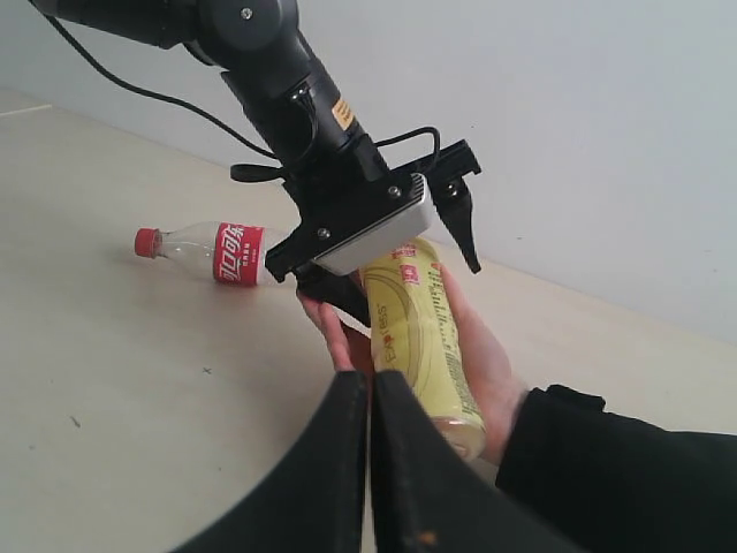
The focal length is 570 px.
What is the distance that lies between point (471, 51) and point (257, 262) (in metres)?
0.345

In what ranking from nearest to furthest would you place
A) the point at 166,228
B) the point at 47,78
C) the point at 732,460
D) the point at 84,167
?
the point at 732,460 → the point at 166,228 → the point at 84,167 → the point at 47,78

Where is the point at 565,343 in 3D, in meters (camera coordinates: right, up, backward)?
(0.216, -0.097, -0.618)

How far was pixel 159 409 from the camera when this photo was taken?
0.451m

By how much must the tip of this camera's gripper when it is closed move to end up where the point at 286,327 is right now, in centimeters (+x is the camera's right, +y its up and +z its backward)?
(-8.2, -3.9, -44.5)

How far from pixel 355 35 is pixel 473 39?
15.3 cm

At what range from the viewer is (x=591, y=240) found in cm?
68.7

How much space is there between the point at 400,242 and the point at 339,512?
26.8 centimetres

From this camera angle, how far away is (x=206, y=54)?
1.019 ft

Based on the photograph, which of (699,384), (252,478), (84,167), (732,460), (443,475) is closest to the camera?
(443,475)

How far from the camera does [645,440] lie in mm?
324

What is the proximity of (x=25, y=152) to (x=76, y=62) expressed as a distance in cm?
21.5

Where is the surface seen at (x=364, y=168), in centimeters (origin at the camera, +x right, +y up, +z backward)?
(-0.1, 5.2, -34.4)

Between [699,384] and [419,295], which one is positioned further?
[699,384]

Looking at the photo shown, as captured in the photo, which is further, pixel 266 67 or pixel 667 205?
pixel 667 205

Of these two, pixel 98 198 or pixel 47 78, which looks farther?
pixel 47 78

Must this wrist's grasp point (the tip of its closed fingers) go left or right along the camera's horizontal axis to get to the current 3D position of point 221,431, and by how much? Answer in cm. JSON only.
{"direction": "left", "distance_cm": 11.4}

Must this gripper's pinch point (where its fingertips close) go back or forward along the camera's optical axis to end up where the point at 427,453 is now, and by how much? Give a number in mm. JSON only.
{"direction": "back", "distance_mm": 37}

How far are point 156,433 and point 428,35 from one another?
1.699 feet

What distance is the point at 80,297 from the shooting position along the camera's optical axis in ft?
1.829

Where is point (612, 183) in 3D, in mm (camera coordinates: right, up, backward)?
(279, 81, -650)

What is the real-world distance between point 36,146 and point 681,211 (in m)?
0.870

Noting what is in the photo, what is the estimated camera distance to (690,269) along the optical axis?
65.0cm

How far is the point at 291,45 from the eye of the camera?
31.1 centimetres

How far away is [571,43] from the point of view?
24.02 inches

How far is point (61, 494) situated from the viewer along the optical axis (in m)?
0.375

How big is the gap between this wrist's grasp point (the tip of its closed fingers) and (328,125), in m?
0.240
